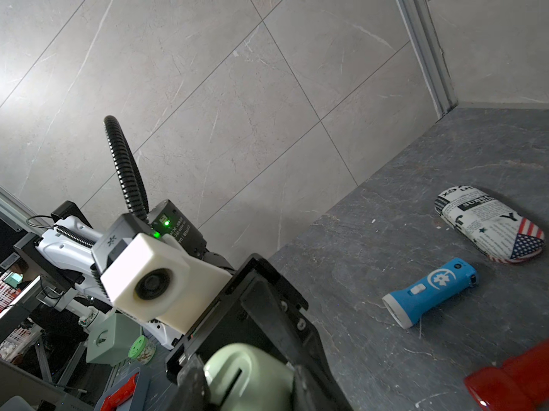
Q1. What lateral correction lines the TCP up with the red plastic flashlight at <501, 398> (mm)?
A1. right 231

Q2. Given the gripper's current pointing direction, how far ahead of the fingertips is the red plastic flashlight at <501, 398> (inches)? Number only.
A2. 3.6

